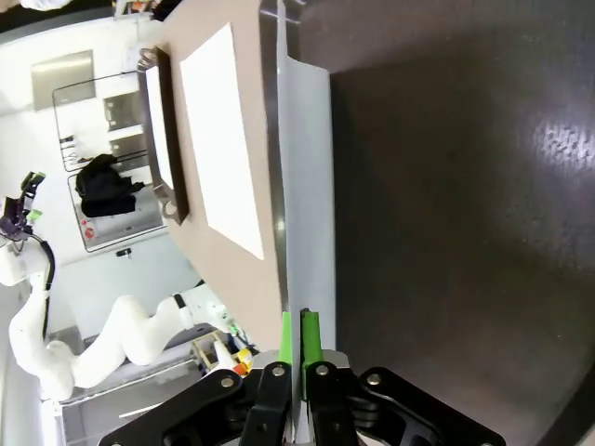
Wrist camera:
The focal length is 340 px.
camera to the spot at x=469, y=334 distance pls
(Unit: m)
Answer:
0.182 metres
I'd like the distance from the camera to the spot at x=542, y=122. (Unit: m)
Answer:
0.114 metres
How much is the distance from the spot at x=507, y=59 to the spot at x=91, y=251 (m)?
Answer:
5.060 metres
